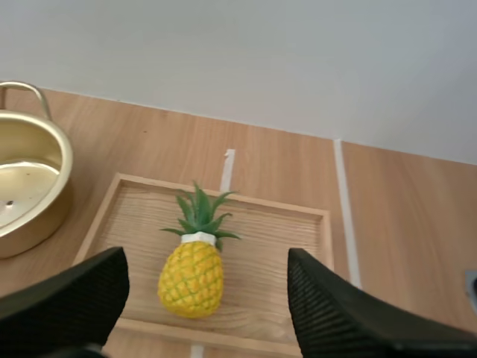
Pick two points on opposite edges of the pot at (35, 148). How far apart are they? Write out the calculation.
True span ≈ 16.9 cm
Edge pixels: (36, 88), (36, 245)
Span in the image = 245 − 88 = 157 px
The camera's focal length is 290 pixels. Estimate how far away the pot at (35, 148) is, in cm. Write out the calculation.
Depth = focal length × true span ÷ span in the image = 290 × 16.9 ÷ 157 = 31.2 cm
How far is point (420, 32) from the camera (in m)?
0.318
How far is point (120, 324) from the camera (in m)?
0.251
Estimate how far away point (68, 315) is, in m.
0.077
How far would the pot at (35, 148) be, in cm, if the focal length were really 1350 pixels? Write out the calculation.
Depth = focal length × true span ÷ span in the image = 1350 × 16.9 ÷ 157 = 145.3 cm
